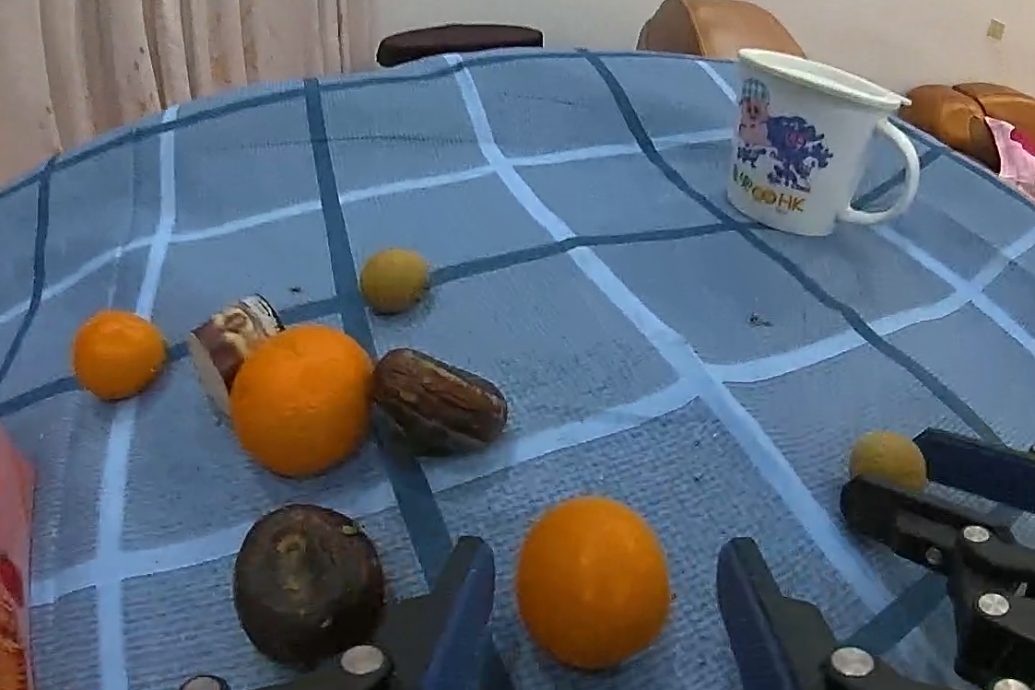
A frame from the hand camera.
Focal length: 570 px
The true width of the orange at (593, 591) is 3.3 cm.
The range from the camera to the orange at (593, 591) is 11.1 cm.
